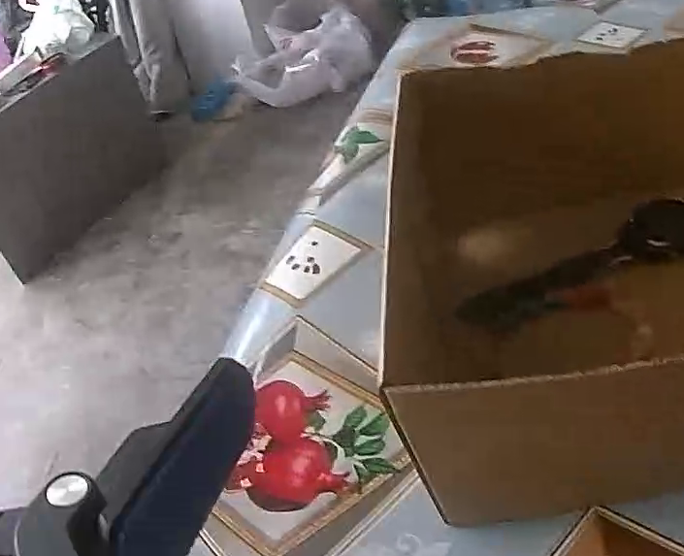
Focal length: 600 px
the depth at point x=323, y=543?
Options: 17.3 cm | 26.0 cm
26.0 cm
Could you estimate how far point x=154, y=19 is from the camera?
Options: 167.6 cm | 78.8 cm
167.6 cm
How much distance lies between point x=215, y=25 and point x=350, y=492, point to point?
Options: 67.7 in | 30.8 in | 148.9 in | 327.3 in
67.7 in
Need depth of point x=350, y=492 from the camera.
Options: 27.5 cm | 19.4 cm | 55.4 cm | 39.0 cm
27.5 cm
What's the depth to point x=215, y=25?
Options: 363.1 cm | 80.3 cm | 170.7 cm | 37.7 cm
170.7 cm
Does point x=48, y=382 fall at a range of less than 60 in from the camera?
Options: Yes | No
Yes
